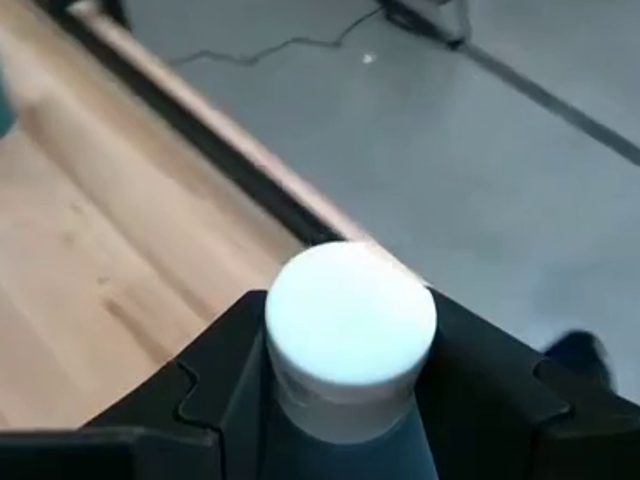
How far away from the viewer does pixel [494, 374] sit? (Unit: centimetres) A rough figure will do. 7
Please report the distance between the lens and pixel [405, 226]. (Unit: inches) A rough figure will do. 58
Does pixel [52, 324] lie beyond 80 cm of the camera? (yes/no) No
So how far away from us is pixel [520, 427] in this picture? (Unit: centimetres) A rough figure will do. 6
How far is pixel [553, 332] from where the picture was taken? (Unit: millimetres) 1353
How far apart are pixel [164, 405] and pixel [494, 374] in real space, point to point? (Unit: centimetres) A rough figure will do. 4
